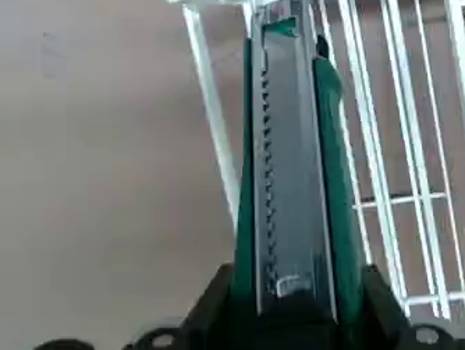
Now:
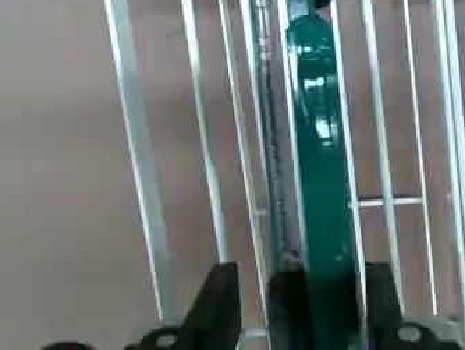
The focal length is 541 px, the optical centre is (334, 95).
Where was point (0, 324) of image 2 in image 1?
[82, 325]
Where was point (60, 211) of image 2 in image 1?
[127, 223]
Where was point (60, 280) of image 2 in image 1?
[131, 284]
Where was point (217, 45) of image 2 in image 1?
hidden
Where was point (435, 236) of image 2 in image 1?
[458, 223]
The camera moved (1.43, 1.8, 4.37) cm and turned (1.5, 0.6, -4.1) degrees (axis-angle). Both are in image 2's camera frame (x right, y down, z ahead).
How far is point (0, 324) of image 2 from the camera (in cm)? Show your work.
In image 1: (82, 325)
Lens distortion: small
Corrected for the turn = (82, 325) rotated by (-1.5, -0.6, 4.1) degrees = (56, 324)
Parallax in x = 56 - 0 = 56 px
Pixels from centre = 56 - 334 = -278 px
Depth = (focal length × move right - pixels from centre × move ahead) / parallax = (541 × 1.43 - (-278) × 4.37) / 56 = (773.63 - (-1214.86)) / 56 = 1988.49 / 56 = 35.5 cm
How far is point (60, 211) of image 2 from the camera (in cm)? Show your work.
In image 1: (127, 223)
Lens distortion: small
Corrected for the turn = (127, 223) rotated by (-1.5, -0.6, 4.1) degrees = (110, 223)
Parallax in x = 110 - 60 = 50 px
Pixels from centre = 110 - 334 = -224 px
Depth = (focal length × move right - pixels from centre × move ahead) / parallax = (541 × 1.43 - (-224) × 4.37) / 50 = (773.63 - (-978.88)) / 50 = 1752.51 / 50 = 35.1 cm
